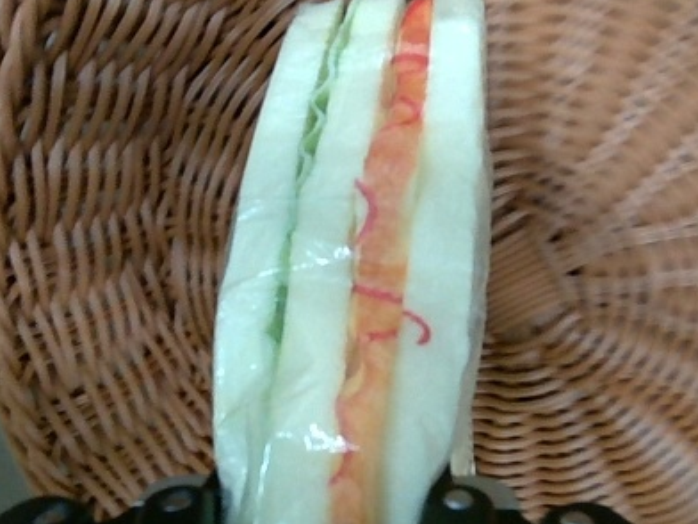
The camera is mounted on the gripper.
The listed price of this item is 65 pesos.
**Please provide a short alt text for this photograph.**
A sandwich in clear plastic wrapping is seen against brown woven wicker, with dark gripper parts at the bottom edge.

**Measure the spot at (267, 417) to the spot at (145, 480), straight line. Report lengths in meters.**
approx 0.121 meters

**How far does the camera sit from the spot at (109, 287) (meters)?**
Close to 0.219 meters.

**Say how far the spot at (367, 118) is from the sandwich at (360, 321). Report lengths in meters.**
It comes to 0.045 meters.

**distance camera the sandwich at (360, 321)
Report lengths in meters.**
Its depth is about 0.128 meters.

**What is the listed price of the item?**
65 pesos

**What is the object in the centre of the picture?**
A wrapped sandwich

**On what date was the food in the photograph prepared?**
The date on which the food was prepared cannot be determined from the photograph.

